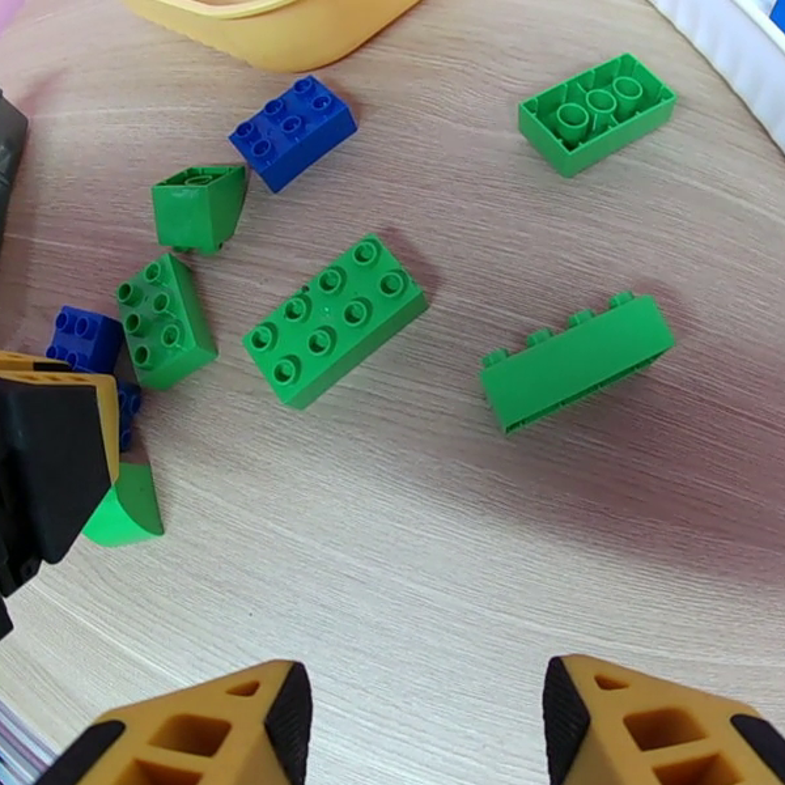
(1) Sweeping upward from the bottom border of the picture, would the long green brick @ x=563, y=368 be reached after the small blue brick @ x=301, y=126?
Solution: no
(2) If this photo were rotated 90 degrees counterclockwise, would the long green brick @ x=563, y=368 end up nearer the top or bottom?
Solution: top
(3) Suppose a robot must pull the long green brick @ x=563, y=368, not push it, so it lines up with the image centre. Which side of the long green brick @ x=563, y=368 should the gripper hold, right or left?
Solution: left
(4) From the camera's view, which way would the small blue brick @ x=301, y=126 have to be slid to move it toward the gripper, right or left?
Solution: right
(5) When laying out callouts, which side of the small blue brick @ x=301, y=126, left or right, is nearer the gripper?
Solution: right
